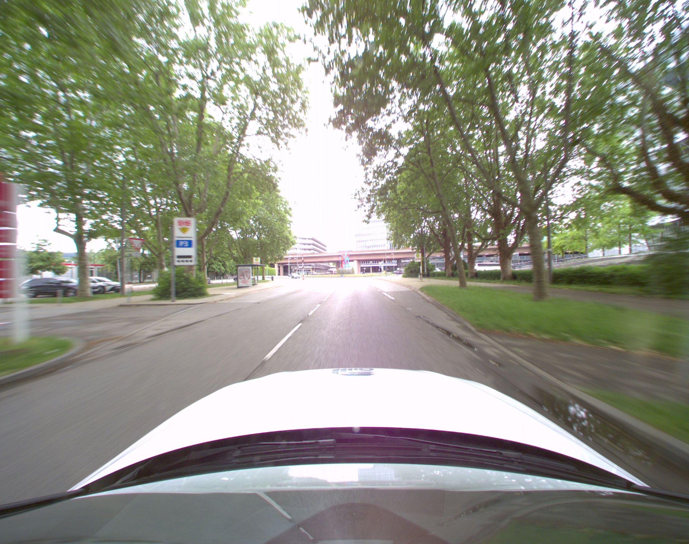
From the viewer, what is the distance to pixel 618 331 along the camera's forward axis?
5285 mm

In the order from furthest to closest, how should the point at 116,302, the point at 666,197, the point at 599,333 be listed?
the point at 116,302
the point at 666,197
the point at 599,333

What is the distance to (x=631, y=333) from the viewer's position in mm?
5212

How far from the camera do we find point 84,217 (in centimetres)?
1683

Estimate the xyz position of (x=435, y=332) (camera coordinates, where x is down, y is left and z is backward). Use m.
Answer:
(1.54, -2.16, -6.48)

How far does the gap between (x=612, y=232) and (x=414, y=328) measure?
5578cm

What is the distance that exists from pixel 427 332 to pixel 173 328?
25.2ft

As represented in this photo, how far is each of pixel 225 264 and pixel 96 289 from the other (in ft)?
170

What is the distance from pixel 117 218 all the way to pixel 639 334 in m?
34.0

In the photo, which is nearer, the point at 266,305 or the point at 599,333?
the point at 599,333

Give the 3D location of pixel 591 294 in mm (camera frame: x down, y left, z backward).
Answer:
(1171, -11903, -12695)

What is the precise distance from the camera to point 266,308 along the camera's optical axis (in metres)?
11.8

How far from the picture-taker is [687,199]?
423 inches

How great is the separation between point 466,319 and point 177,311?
11.8 meters

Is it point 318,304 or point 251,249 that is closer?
point 318,304

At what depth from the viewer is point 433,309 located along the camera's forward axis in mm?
10217

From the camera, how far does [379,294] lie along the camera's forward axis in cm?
1768

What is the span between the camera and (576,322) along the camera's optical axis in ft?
20.1

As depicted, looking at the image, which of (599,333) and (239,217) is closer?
(599,333)

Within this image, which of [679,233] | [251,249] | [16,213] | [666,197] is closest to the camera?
[16,213]

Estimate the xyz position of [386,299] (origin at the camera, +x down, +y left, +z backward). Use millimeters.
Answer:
(1634, -2115, -14853)

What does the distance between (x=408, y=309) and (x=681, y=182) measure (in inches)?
506

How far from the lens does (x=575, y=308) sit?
7817 millimetres
